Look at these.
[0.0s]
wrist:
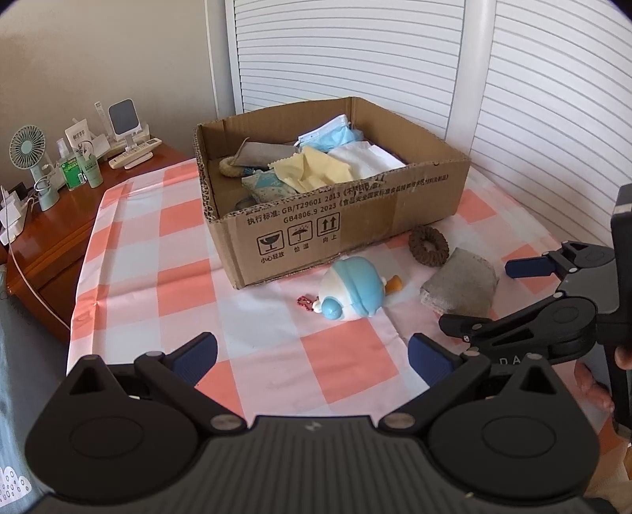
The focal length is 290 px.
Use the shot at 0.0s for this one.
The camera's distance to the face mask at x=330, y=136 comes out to 0.358 m.
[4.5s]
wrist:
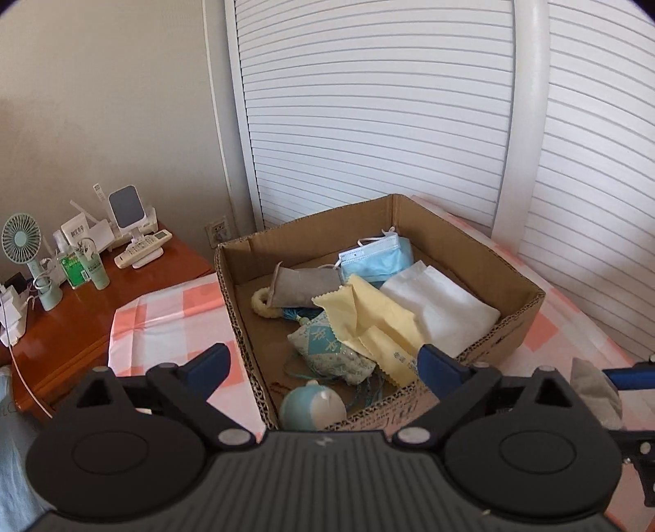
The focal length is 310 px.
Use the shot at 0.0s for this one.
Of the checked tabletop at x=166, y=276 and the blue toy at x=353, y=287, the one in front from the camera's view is the blue toy.
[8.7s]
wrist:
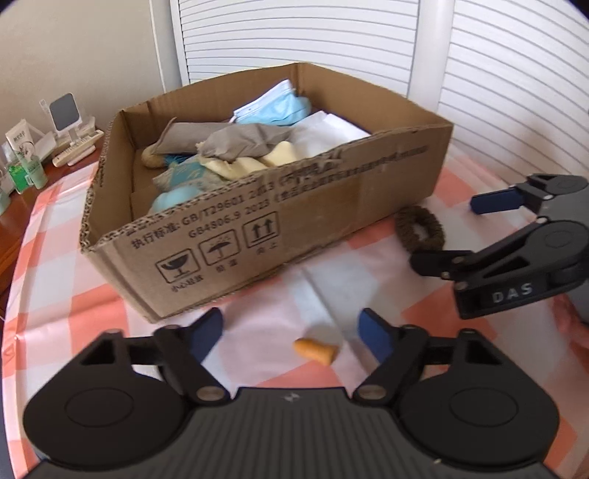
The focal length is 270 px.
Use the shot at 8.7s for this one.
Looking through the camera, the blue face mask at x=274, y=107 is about 0.264 m away.
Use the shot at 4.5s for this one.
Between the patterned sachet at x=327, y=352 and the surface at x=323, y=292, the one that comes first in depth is the patterned sachet at x=327, y=352.
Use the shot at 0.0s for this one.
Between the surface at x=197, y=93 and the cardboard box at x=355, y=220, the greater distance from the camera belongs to the surface at x=197, y=93.
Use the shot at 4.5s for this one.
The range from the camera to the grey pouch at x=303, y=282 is 0.329 m.
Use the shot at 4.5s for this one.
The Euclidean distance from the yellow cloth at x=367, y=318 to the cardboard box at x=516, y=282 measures 0.155 m.
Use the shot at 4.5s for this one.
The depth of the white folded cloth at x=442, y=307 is 0.292 m.
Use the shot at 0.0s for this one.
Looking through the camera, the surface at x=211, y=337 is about 0.135 m away.
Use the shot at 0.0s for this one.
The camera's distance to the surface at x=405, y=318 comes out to 0.230 m.
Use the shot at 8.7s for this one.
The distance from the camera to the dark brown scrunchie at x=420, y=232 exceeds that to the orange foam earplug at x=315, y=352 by 0.059 m.
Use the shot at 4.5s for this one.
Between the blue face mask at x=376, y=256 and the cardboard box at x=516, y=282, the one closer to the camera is the cardboard box.
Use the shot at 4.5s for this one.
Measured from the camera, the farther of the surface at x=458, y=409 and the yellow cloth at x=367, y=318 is the yellow cloth at x=367, y=318.
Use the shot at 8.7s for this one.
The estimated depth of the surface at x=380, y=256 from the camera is 0.194 m.
